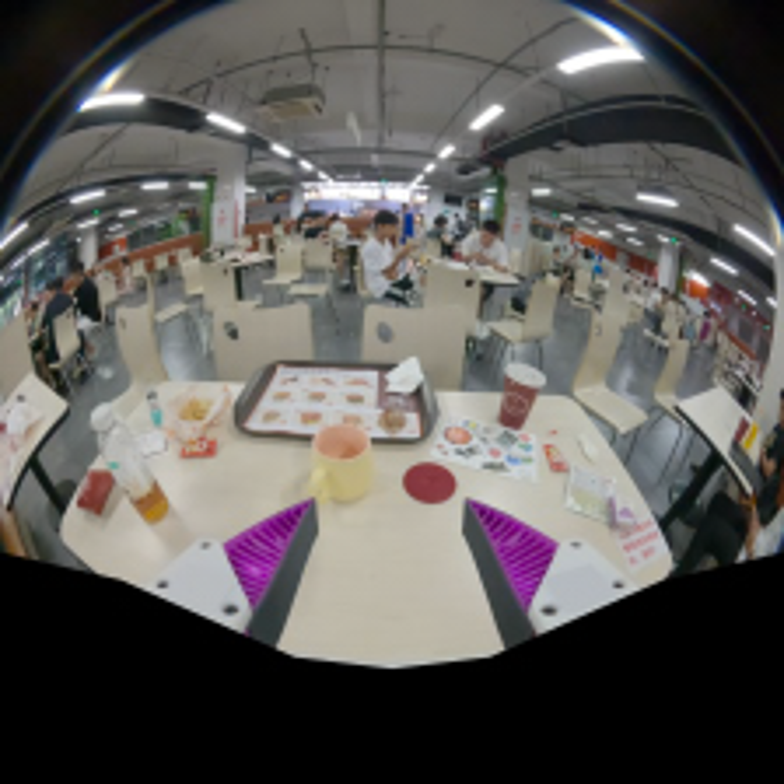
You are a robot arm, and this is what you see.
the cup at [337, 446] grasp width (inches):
3.4
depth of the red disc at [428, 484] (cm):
49.7
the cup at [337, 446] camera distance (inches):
19.1
